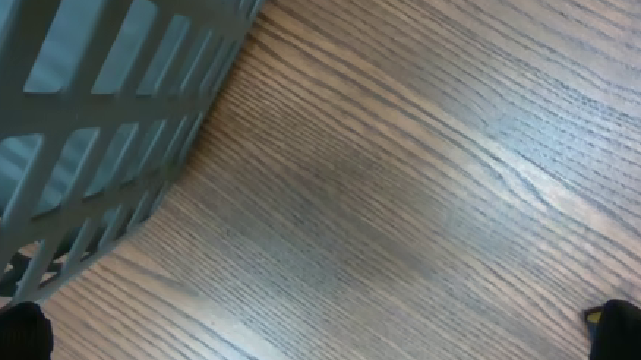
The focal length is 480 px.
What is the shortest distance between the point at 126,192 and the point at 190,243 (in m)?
0.099

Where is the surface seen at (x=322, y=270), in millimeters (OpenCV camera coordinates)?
(1, 49, 262)

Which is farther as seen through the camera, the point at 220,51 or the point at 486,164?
the point at 486,164

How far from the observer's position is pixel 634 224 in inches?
9.26

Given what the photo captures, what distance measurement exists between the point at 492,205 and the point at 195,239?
162 millimetres

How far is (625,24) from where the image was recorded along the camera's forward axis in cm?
22.5

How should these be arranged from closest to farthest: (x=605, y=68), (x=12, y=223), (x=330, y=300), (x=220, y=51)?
(x=12, y=223) < (x=220, y=51) < (x=605, y=68) < (x=330, y=300)

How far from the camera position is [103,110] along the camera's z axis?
12.3cm

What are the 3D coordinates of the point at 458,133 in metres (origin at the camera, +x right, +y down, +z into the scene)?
(0.070, -0.023, 0.242)

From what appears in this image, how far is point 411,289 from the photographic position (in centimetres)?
25.5

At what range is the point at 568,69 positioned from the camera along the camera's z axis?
0.757ft

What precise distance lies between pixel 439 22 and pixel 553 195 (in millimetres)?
103

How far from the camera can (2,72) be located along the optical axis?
0.083m

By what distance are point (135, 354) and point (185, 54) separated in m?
0.209

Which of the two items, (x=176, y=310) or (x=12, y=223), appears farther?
(x=176, y=310)

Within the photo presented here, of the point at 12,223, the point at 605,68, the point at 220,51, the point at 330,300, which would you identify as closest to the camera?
the point at 12,223

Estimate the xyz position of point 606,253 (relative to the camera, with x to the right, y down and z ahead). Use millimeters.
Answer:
(141, 36, 239)

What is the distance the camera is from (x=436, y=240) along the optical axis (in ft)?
0.821

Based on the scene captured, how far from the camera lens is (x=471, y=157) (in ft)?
0.796

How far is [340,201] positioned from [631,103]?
0.486ft

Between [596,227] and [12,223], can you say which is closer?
[12,223]

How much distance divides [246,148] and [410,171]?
0.089 m

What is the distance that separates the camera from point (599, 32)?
8.92 inches
